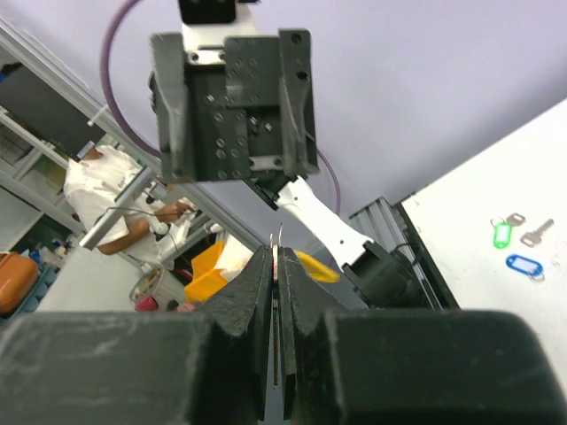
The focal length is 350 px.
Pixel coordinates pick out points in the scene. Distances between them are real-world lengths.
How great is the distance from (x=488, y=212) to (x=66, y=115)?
867 mm

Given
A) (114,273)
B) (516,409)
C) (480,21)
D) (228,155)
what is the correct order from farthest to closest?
1. (114,273)
2. (480,21)
3. (228,155)
4. (516,409)

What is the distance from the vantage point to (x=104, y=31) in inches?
22.07

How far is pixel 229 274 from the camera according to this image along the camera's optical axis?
931mm

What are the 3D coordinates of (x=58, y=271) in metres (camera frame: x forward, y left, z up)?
(2.388, 1.540, -0.416)

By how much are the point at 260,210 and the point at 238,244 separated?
204 millimetres

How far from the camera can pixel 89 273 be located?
2492mm

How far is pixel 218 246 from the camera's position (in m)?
1.038

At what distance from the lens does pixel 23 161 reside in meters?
2.412

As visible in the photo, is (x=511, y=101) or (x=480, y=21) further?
(x=511, y=101)

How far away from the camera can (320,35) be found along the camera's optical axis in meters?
0.591

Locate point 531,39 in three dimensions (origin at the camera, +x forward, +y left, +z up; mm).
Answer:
(615, -445, 307)

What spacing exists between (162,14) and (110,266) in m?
2.498

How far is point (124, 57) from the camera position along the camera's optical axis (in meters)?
0.587

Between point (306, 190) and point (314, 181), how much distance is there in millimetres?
176

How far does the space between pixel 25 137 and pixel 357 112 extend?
2426mm

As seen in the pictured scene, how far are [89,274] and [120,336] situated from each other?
9.325ft

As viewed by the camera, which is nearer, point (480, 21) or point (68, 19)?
point (68, 19)

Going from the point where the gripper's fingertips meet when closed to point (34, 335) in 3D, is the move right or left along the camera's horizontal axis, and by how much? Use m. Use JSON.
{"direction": "left", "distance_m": 0.020}

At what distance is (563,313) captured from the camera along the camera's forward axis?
428 millimetres

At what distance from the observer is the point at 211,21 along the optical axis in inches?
9.98

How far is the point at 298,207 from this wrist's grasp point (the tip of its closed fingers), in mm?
433

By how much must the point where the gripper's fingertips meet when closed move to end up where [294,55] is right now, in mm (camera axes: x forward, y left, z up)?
(82, -12, 122)

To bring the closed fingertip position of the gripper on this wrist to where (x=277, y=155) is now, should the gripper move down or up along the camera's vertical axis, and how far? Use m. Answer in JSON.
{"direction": "up", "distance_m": 0.059}

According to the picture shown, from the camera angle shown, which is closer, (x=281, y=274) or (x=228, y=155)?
(x=281, y=274)

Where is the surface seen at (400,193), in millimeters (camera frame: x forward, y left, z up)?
(792, -271, 41)

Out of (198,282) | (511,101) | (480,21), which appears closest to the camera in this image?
(480,21)
